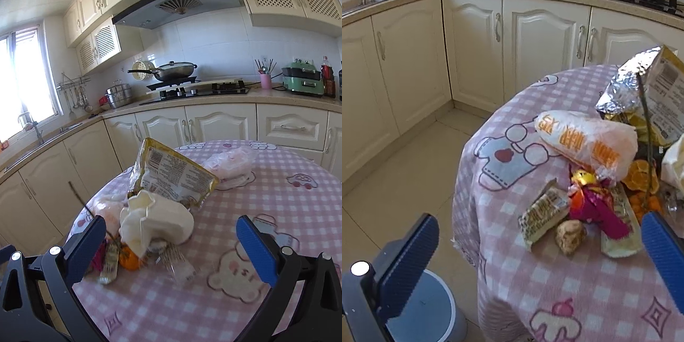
Q1. Estimate depth: the blue bin @ [426, 317].
(a) 67.3 cm
(b) 47.2 cm
A1. a

Q2. How far is the purple-and-red sweet wrapper @ [594, 206] away from the blue bin @ [426, 317]?
(a) 16.5 cm
(b) 157.7 cm
(c) 74.3 cm
(d) 35.0 cm
A2. c

Q3. Determine whether the small biscuit wrapper @ [543, 218] or point [616, 112] is closer to the camera.
(a) point [616, 112]
(b) the small biscuit wrapper @ [543, 218]
A3. b

Q4. Calculate the distance from point [354, 28] to the big foil snack bag @ [664, 91].
(a) 54.3 cm
(b) 77.6 cm
(c) 110.8 cm
A4. c

Q5. The purple-and-red sweet wrapper @ [594, 206] — depth?
(a) 40.9 cm
(b) 12.1 cm
(c) 27.2 cm
(d) 18.1 cm
A5. d

Q6. So which is further, the big foil snack bag @ [664, 91] or the round table @ [619, 329]?
(a) the big foil snack bag
(b) the round table
A6. a

Q7. Estimate the true distance between point [414, 237] and the small biscuit wrapper @ [543, 218].
(a) 25.4 cm
(b) 12.3 cm
A7. b

Q8. Camera distance of point [468, 3]?
(a) 101.1 cm
(b) 159.7 cm
A8. a

